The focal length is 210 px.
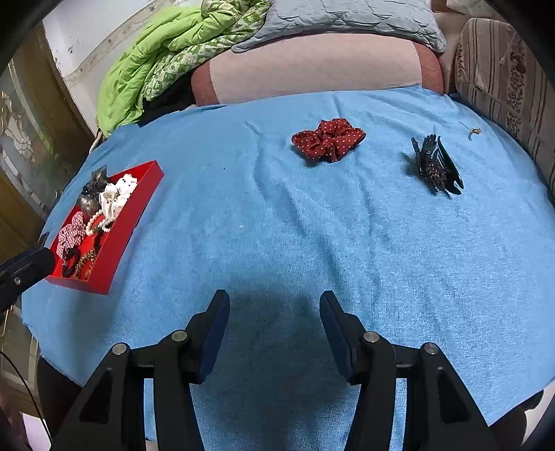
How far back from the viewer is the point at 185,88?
545mm

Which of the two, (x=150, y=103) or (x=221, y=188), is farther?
(x=150, y=103)

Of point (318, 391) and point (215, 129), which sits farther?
point (215, 129)

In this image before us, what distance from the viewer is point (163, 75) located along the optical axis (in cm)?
47.0

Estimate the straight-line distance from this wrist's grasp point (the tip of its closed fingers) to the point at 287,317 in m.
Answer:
0.034

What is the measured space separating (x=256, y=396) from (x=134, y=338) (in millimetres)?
131

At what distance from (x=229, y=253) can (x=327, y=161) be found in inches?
6.72

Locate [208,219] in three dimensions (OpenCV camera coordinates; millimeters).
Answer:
(-75, -23, 236)

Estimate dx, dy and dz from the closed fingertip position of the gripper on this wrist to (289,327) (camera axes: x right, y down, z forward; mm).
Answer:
(10, 28, 18)

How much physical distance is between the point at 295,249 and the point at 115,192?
0.323 m

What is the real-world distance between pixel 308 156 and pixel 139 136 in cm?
58.9

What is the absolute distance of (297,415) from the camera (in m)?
0.107

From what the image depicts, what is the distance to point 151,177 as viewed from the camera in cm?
30.0

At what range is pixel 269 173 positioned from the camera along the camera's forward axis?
263mm

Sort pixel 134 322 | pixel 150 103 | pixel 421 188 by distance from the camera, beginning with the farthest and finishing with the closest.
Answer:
pixel 150 103, pixel 421 188, pixel 134 322

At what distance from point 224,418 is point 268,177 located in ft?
0.843

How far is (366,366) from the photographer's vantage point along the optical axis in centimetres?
6.2

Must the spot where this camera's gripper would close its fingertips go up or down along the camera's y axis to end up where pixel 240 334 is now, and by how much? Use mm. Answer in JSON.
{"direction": "down", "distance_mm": 37}

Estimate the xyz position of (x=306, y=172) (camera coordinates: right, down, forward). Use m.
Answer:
(0.040, -0.082, 0.251)

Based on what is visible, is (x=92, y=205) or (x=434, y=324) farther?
(x=92, y=205)

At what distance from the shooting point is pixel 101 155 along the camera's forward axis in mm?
526

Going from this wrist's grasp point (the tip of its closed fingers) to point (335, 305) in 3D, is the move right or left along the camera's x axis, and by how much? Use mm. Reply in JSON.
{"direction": "right", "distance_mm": 30}

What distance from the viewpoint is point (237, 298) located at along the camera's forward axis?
0.170 metres

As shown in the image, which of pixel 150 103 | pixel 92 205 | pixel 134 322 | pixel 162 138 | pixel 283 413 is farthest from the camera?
pixel 150 103

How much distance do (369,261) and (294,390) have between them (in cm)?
11.8

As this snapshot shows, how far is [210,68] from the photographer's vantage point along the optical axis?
0.466 m

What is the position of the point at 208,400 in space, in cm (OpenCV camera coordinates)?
(-4.9, 12.1, 12.1)
